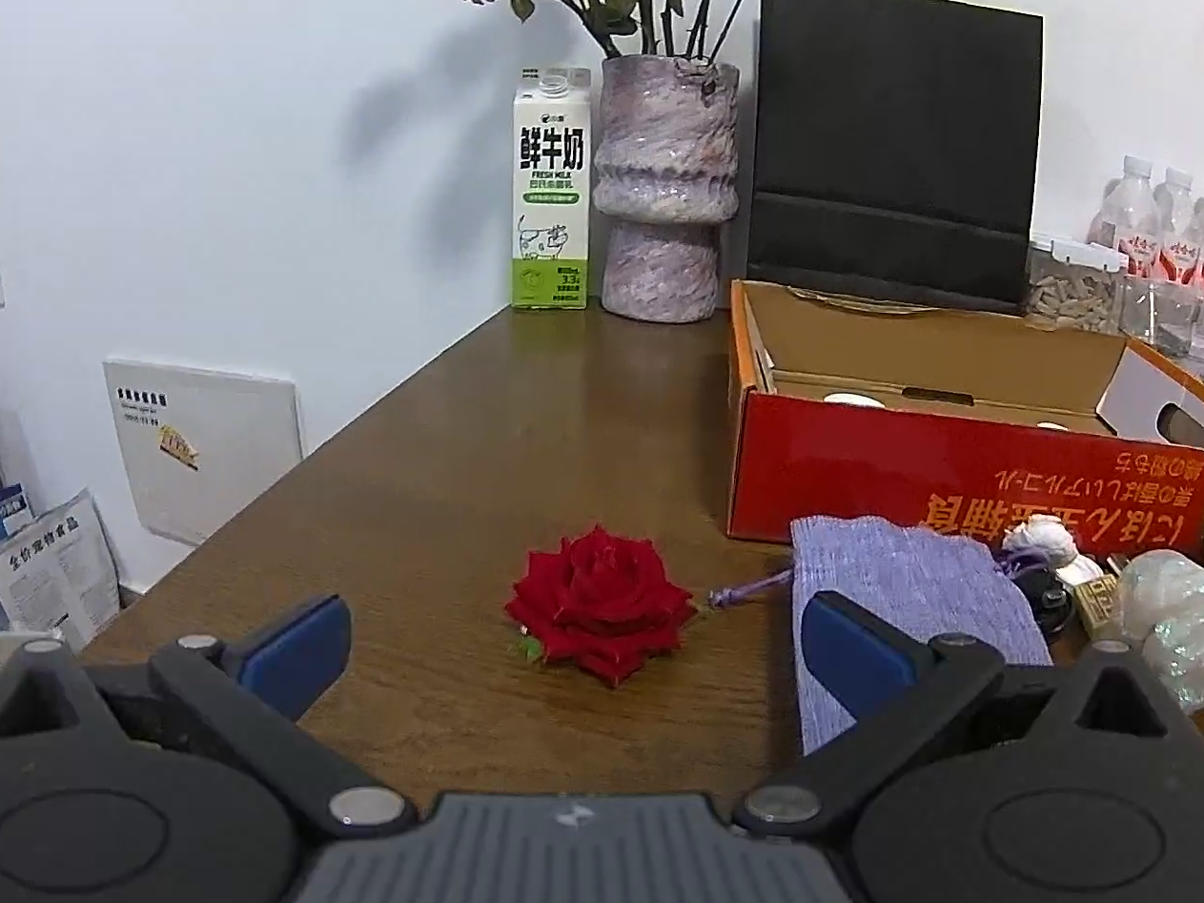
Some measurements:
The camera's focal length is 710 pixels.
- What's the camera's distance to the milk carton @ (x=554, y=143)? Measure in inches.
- Approximately 24.7 in.
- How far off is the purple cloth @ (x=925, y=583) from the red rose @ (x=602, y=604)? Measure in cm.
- Approximately 11.7 cm.
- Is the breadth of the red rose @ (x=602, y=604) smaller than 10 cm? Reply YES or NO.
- YES.
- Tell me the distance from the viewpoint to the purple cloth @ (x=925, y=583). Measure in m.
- Approximately 0.230 m.
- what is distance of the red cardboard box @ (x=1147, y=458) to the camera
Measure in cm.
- Approximately 25.3 cm.
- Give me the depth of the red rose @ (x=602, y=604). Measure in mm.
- Approximately 232 mm.
